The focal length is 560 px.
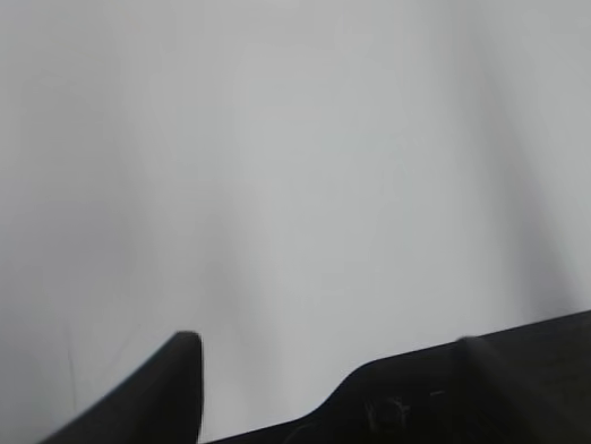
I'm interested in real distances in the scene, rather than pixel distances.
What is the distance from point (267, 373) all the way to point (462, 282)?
6.05 inches

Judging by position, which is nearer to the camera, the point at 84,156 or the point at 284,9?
the point at 84,156

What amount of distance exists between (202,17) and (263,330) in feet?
0.779

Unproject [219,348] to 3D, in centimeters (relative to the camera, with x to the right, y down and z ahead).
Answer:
(-5.0, 8.3, 36.9)

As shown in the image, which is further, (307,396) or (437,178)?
(437,178)

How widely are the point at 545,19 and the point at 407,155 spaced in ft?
0.599

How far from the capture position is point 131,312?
0.368 meters

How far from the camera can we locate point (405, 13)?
1.477 ft

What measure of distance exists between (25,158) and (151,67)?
4.17 inches

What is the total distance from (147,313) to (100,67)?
7.02 inches

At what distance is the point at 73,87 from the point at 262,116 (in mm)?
132

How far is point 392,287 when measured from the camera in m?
0.394

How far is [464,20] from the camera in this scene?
0.456m

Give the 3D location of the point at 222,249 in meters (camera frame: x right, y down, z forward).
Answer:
(-0.050, 0.019, 0.385)

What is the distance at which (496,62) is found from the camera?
45.1 centimetres

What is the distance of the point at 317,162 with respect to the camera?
0.409 metres

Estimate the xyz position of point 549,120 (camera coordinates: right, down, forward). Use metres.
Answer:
(0.206, -0.082, 0.444)

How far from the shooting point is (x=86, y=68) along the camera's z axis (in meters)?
0.403

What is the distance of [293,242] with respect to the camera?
1.288ft

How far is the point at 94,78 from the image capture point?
40.2 cm

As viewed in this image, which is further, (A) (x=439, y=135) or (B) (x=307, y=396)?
(A) (x=439, y=135)
